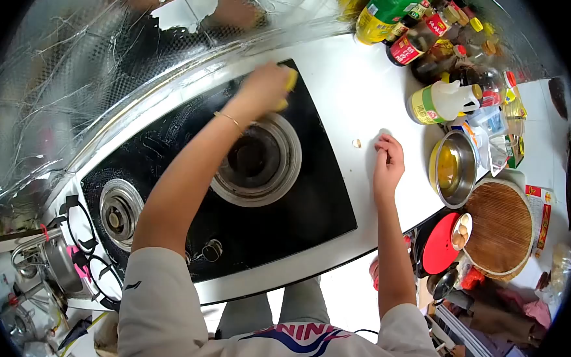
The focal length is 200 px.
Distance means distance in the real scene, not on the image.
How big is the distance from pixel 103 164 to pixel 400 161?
0.760 metres

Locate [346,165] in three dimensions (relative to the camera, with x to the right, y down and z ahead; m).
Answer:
(0.134, -0.028, 0.424)

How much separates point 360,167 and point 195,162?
34.1 centimetres

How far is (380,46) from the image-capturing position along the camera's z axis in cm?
40.2

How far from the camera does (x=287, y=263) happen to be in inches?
17.07

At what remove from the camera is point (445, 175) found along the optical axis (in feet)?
1.407

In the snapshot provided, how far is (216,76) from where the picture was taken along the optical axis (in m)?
0.397

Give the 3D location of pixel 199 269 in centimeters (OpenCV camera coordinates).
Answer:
(-21.3, 22.5, 42.9)

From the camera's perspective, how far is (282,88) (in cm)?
35.0

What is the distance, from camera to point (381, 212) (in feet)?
1.258

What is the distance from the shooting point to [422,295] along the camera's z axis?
129.1 cm

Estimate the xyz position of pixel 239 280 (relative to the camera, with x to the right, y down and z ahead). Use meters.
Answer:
(-0.109, 0.245, 0.430)

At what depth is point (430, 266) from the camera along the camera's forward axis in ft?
2.150

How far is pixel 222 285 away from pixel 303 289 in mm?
361

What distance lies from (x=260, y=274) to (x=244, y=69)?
1.564 feet

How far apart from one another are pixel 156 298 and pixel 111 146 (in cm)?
51.5

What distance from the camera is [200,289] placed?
1.383ft
